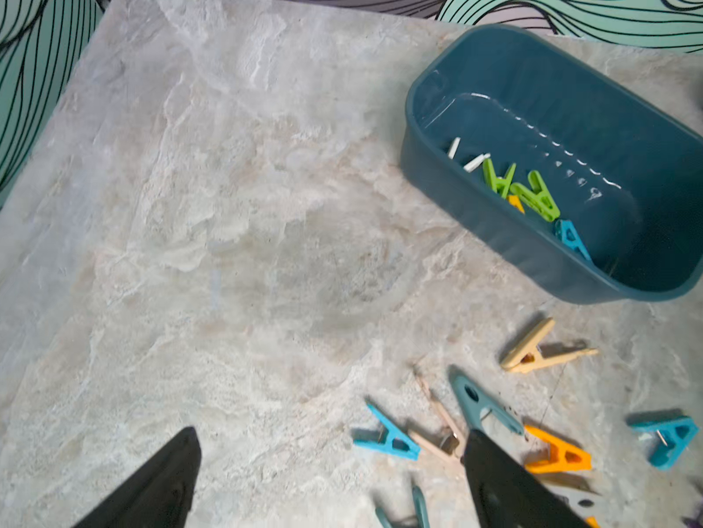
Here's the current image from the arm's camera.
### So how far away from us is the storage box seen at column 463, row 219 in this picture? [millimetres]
277

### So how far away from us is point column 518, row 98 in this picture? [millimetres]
318

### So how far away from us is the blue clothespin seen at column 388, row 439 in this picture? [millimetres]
217

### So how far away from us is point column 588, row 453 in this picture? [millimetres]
228

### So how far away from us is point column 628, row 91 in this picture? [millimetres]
270

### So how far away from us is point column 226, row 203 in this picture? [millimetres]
275

